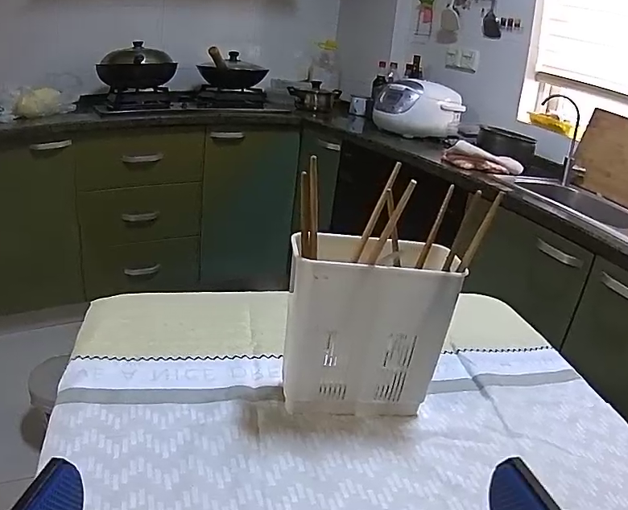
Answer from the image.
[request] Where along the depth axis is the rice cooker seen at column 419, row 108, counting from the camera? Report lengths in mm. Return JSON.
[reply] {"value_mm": 1649}
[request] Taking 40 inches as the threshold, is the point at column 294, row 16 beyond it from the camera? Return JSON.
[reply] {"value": true}
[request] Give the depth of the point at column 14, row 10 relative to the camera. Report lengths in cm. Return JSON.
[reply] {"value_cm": 163.8}
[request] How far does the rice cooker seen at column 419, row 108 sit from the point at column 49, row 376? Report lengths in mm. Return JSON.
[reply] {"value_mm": 1454}
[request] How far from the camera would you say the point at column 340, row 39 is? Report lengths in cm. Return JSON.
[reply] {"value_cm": 242.4}
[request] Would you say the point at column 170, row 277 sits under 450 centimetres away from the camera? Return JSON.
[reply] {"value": true}
